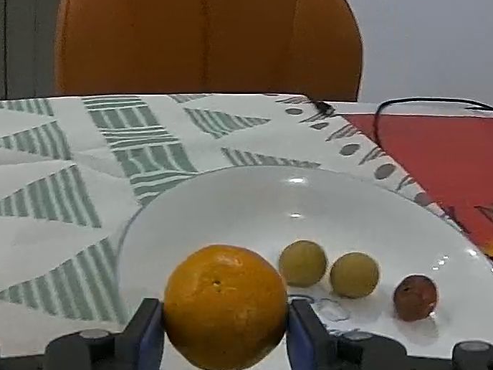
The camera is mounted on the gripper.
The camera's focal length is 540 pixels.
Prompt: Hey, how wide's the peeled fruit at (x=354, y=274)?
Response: roughly 1.1 in

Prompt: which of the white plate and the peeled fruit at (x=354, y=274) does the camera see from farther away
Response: the white plate

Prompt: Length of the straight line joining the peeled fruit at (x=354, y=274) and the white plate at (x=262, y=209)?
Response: roughly 2.9 in

